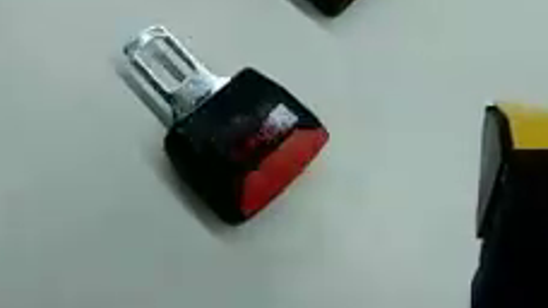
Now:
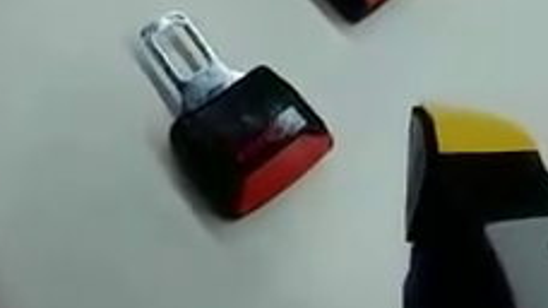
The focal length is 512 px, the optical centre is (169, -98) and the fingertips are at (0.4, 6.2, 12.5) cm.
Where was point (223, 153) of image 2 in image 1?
[219, 158]
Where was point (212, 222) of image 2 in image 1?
[218, 228]
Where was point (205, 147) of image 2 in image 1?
[200, 154]
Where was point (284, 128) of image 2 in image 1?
[276, 127]
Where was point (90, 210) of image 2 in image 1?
[92, 228]
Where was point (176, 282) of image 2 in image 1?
[187, 288]
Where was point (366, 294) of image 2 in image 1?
[377, 283]
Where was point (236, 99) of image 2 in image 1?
[225, 103]
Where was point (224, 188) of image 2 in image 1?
[226, 193]
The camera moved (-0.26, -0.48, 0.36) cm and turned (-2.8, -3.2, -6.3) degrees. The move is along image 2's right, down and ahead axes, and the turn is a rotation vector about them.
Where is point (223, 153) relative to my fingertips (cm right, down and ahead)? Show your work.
Same point in image 1: (219, 158)
Lens distortion: large, but it has little effect on this depth
Corrected for the turn = (219, 158) rotated by (2.8, 3.2, 6.3) degrees = (220, 134)
Shift in y = 134 - 153 = -19 px
Pixels from centre = 134 - (-98) = 232 px
Depth = (focal length * move down - pixels from centre * move ahead) / shift = (512 * (-0.48) - 232 * 0.36) / (-19) = (-245.76 - 83.52) / (-19) = -329.28 / (-19) = 17.3 cm
Right of the camera: about 2.0 cm
Down from the camera: about 9.3 cm
From the fingertips = (right, down, depth) - fingertips = (2.0, 9.3, 17.3) - (0.4, 6.2, 12.5) = (1.6, 3.1, 4.8) cm
Between the fingers? no
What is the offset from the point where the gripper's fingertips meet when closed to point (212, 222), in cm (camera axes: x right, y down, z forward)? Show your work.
Same point in image 1: (218, 228)
Lens distortion: too large to triangulate
Depth: about 17.5 cm
Right of the camera: about 1.7 cm
Down from the camera: about 12.8 cm
From the fingertips = (right, down, depth) - fingertips = (1.7, 12.8, 17.5) - (0.4, 6.2, 12.5) = (1.3, 6.6, 5.0) cm
Between the fingers? no
